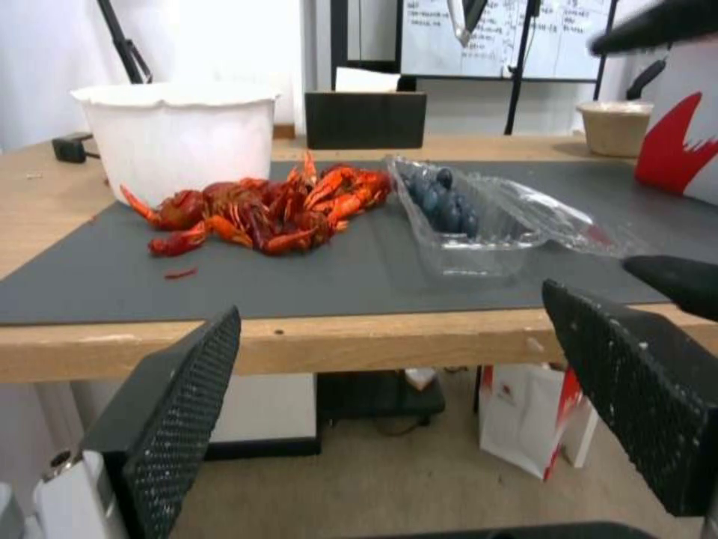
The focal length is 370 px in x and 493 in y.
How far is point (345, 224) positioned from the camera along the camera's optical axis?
37.6 cm

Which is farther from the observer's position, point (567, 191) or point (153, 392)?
point (567, 191)

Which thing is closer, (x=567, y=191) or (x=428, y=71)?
(x=567, y=191)

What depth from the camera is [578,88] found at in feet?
9.896

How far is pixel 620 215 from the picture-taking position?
0.423 m

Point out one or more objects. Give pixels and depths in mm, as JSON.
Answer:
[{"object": "container", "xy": [479, 221], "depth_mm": 372}]

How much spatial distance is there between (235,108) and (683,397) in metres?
0.403

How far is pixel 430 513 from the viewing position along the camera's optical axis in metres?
1.014

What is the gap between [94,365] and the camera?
232 millimetres

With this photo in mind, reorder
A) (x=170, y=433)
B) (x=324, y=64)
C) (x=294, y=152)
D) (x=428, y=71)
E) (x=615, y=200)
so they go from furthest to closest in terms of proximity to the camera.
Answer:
(x=428, y=71) > (x=324, y=64) > (x=294, y=152) > (x=615, y=200) > (x=170, y=433)

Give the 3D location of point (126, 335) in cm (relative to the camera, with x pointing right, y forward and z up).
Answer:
(-14.8, 23.2, -3.0)

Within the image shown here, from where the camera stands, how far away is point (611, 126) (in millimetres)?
671

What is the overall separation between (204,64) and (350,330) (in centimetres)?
73.6

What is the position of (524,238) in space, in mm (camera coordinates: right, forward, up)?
(126, 275, 20)

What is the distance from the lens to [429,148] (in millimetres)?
725

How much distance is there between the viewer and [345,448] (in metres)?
1.170

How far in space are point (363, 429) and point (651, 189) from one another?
951 millimetres

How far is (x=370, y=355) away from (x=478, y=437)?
111.1 cm
